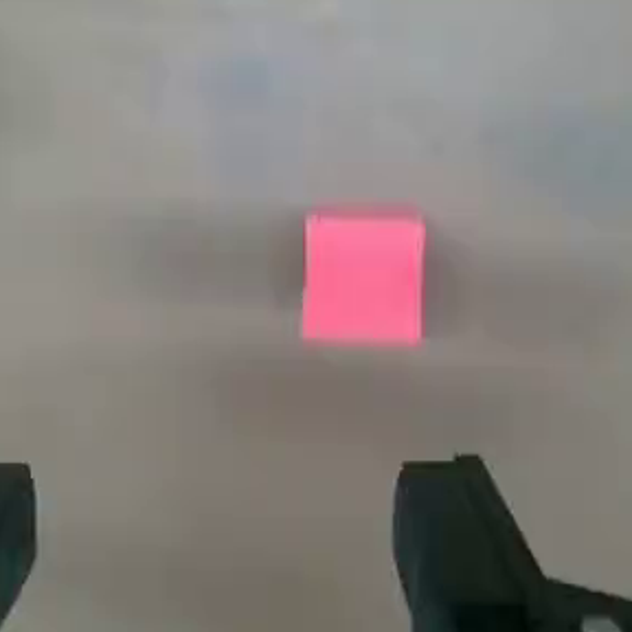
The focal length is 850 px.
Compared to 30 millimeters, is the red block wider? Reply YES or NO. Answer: YES.
